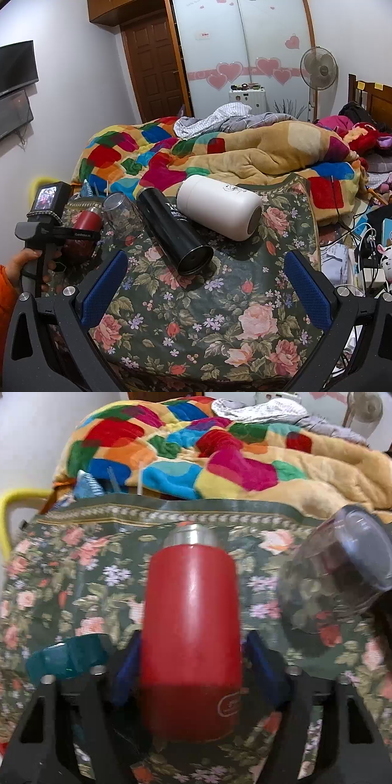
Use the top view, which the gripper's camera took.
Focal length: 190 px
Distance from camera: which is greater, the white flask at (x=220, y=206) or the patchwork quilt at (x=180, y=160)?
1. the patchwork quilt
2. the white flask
1.
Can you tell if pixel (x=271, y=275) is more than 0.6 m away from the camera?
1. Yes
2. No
2.
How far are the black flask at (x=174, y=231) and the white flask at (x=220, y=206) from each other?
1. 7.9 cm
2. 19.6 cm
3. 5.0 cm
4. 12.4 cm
1.
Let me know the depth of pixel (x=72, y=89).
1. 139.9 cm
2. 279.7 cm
1.
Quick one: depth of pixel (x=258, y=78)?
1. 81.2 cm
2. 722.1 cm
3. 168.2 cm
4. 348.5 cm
3.
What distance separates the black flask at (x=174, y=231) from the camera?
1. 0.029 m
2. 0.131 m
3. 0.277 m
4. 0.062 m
3.
